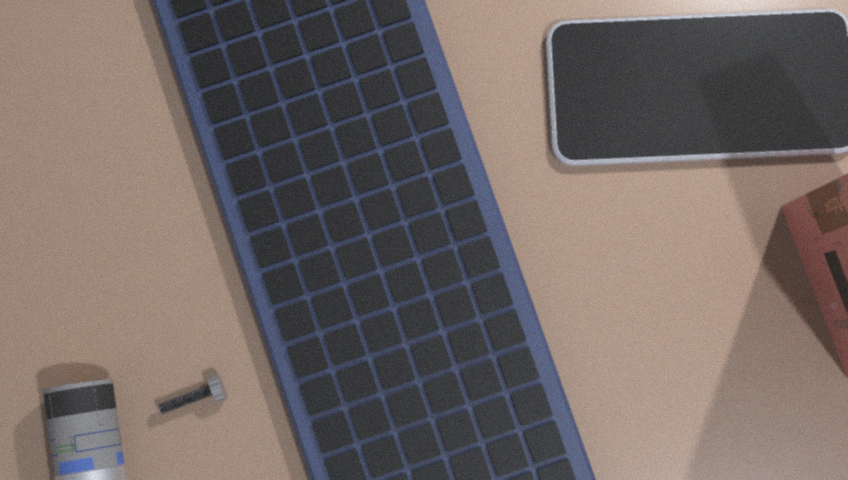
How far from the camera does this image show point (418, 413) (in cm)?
61.5

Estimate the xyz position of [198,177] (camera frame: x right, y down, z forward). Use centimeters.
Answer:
(-11.4, -3.2, 64.5)

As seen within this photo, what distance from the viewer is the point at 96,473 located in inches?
23.54

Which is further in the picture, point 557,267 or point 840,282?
point 557,267

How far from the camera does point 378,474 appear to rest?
2.008 ft

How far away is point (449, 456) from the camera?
2.020 feet

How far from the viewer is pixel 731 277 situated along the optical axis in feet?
2.097

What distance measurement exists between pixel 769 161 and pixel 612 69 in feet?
0.303

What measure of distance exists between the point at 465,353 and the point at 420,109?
0.401 feet

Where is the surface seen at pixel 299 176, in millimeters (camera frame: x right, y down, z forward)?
(-62, -31, 631)

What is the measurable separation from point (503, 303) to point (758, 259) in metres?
0.132

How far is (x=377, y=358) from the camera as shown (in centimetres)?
61.8

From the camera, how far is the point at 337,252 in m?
0.624

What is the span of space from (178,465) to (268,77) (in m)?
0.197

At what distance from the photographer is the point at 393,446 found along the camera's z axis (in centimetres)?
61.3

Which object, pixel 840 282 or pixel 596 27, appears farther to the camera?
pixel 596 27
